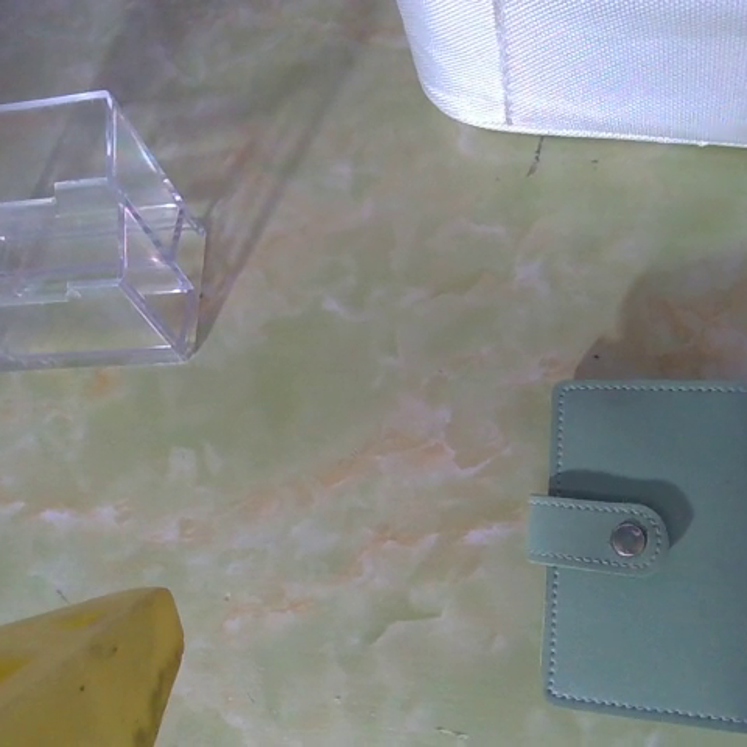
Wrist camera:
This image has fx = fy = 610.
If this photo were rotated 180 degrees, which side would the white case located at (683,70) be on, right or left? left
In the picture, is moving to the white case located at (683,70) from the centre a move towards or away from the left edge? away from
